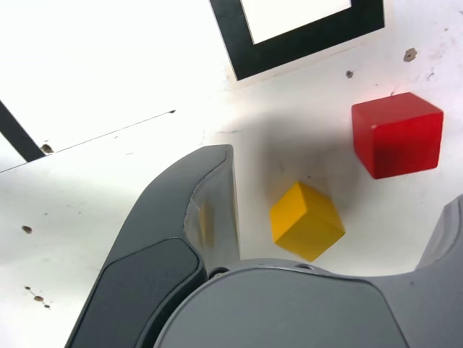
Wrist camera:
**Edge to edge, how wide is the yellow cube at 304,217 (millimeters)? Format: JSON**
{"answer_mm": 54}

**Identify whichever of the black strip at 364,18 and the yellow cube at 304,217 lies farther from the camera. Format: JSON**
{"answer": "yellow cube"}

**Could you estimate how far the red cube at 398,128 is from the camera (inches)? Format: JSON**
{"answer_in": 6.5}

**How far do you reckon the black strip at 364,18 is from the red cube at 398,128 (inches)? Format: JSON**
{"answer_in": 2.8}

